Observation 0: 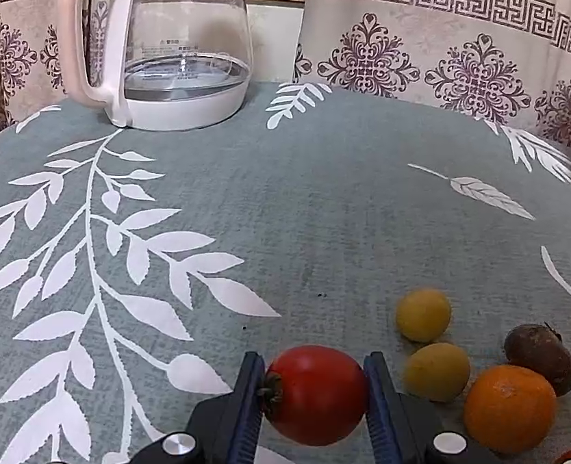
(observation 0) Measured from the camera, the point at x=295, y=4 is 20 inches away.
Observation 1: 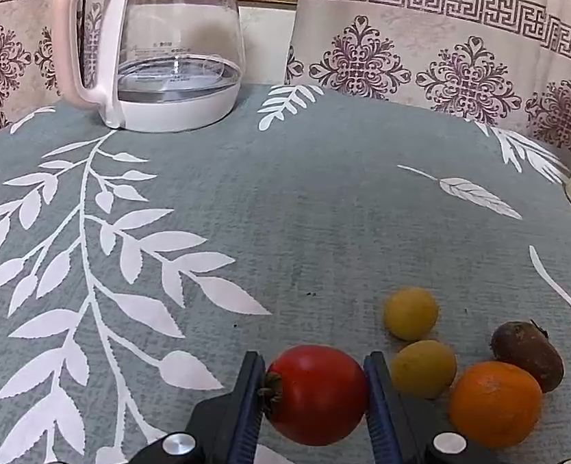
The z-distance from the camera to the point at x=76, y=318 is 7 inches.
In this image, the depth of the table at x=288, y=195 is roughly 12 inches.
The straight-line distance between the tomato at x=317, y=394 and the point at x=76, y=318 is 5 inches.
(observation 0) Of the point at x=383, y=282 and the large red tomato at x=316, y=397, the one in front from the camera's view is the large red tomato at x=316, y=397.
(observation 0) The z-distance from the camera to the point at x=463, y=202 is 12 inches.
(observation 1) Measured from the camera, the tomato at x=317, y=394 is 4 inches away.
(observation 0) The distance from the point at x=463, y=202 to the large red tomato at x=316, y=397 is 10 inches.
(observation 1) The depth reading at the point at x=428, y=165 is 14 inches.
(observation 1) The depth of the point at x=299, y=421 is 4 inches.
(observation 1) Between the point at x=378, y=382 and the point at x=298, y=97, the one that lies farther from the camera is the point at x=298, y=97.
